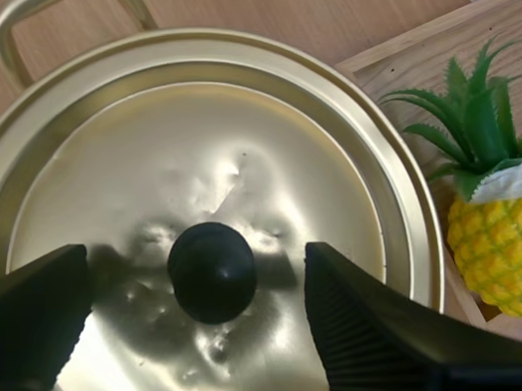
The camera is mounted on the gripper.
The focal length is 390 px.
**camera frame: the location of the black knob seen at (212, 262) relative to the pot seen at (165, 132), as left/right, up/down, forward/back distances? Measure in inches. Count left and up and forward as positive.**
-0.7, -1.6, -0.8

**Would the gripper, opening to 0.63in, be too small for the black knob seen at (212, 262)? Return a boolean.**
true

